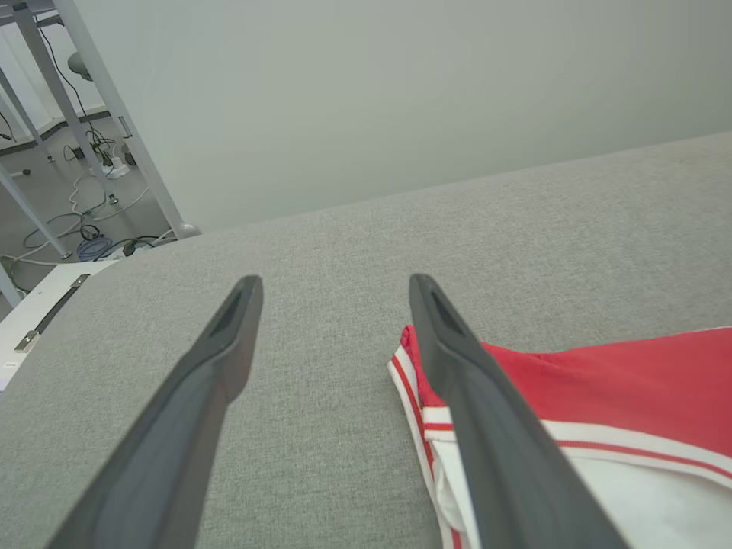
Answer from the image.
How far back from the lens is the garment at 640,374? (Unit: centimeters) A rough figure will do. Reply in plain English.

Looks like 21 centimetres.

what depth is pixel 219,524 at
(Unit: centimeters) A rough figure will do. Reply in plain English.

Approximately 20 centimetres.

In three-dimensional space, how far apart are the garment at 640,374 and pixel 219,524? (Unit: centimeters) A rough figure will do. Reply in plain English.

About 24 centimetres, straight-line.

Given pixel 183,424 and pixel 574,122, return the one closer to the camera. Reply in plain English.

Pixel 183,424, it seems.

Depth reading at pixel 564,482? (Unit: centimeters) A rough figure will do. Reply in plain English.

About 6 centimetres.

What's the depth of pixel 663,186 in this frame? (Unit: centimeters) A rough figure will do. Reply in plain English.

I'd say 37 centimetres.

